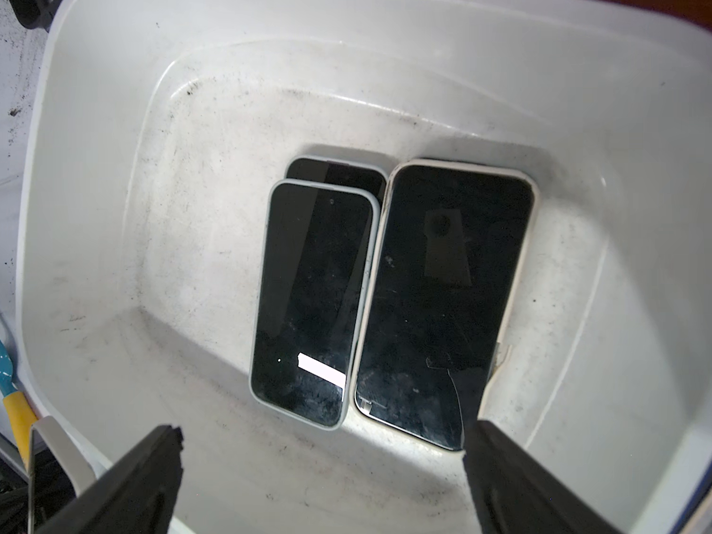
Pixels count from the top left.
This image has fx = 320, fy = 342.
Figure out the three-component gripper-frame offset to the phone at (323,218). A rough figure will do.
Answer: Right: 0 centimeters, then up: 2 centimeters, then forward: 13 centimeters.
